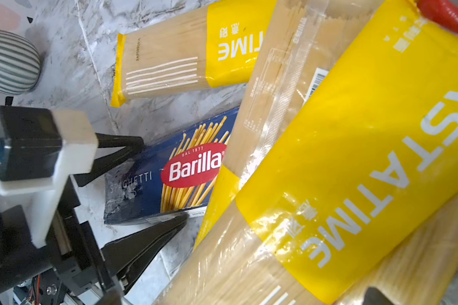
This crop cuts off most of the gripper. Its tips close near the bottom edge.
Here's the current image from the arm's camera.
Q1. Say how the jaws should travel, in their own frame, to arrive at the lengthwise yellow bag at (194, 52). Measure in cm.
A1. 4.5 cm left, 5.2 cm up, 22.3 cm forward

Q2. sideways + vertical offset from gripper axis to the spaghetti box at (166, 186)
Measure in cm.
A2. 7.2 cm left, 5.7 cm down

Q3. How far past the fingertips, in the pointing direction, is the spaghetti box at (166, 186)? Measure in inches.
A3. 6.2 in

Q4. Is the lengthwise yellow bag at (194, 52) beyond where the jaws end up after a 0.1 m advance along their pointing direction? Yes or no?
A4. Yes

